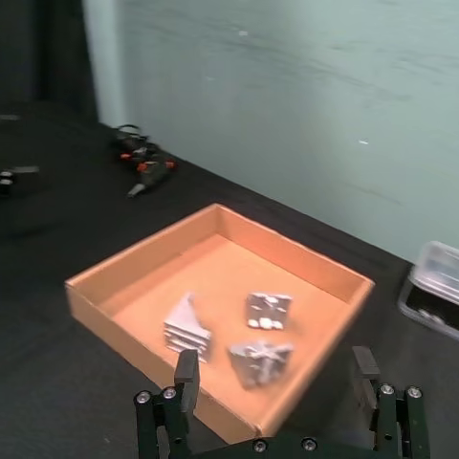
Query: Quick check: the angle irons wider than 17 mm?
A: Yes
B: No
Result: A
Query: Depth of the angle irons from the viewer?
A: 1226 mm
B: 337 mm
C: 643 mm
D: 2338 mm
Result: B
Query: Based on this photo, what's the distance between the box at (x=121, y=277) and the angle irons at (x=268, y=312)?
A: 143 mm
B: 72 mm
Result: A
